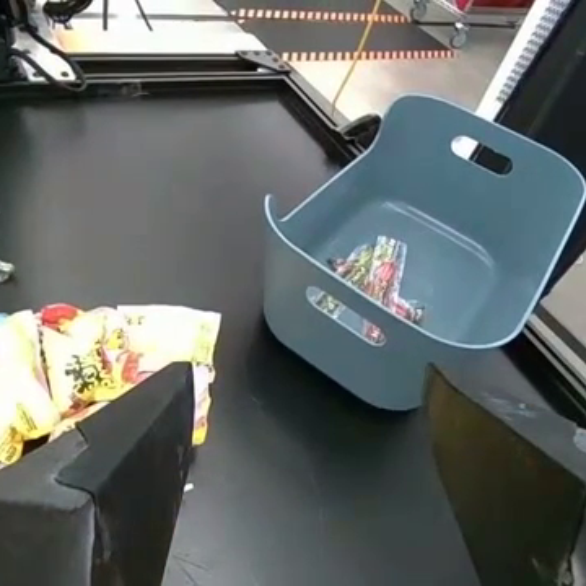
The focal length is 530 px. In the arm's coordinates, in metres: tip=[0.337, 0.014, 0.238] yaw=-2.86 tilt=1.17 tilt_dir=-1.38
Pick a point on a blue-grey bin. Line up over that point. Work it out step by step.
Blue-grey bin: pixel (422, 267)
Where the gripper would land: below the image
Gap right in the image ≈ 0.198 m
Gap up in the image ≈ 0.325 m
Image right, in the arm's axes = (cos(yaw), sin(yaw)) = (cos(-2.86), sin(-2.86)) = (-0.961, -0.278)
Image up, in the arm's axes = (-sin(yaw), cos(yaw)) = (0.278, -0.961)
Move = gap right · image right + gap up · image up = 0.198 · (-0.961, -0.278) + 0.325 · (0.278, -0.961) = (-0.100, -0.367) m
Target = tip + move = (0.337, 0.014) + (-0.100, -0.367) = (0.237, -0.353) m
Distance to move = √((-0.100)² + (-0.367)²) = 0.380 m
Lined up already (within 0.02 m)? 0.380 ≥ 0.02, so no
